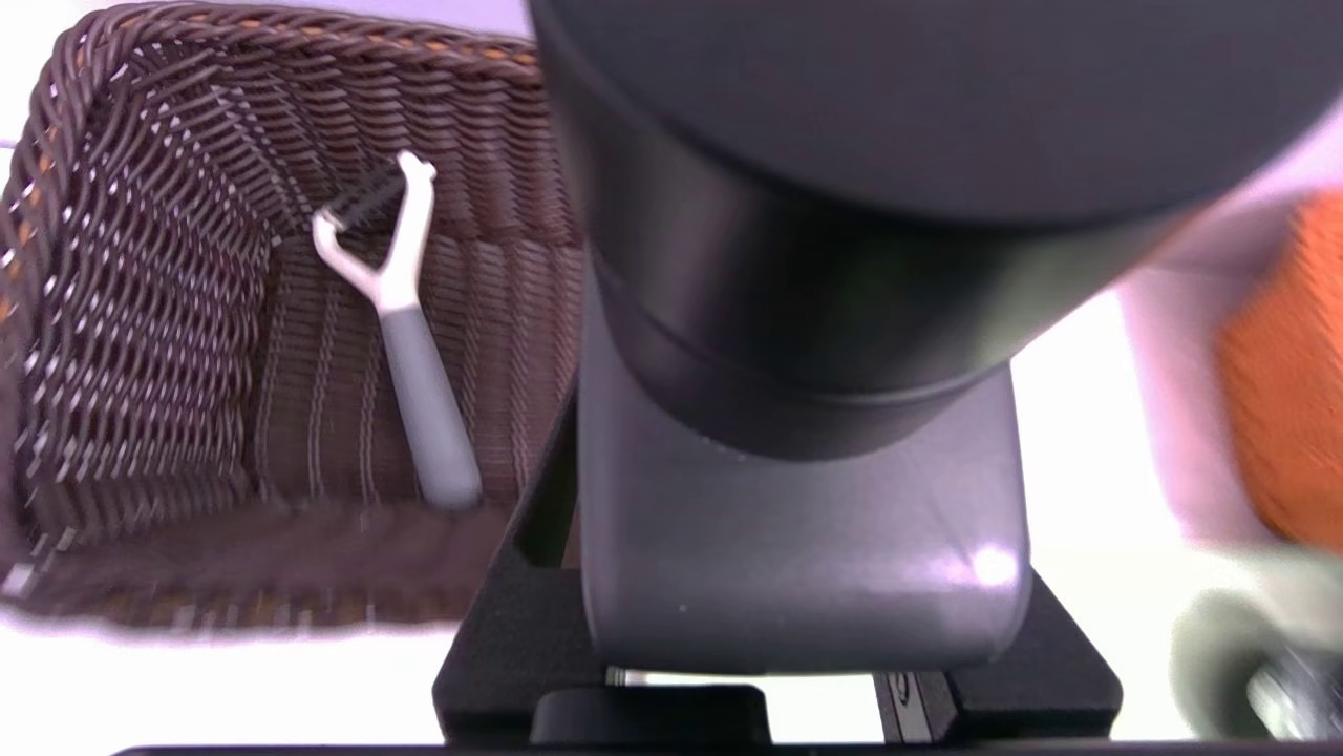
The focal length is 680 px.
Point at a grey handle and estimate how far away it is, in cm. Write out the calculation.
Location: (431, 416)
Edge pixels: (399, 309), (459, 509)
Size in pixels = sqrt((459 - 399)^2 + (509 - 309)^2) = 209 px
True size ≈ 8.5 cm
Distance = focal length * true size / size in pixels = 680 * 8.5 / 209 = 27.7 cm
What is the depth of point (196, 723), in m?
0.258
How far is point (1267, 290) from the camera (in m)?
0.351
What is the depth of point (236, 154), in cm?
26.6
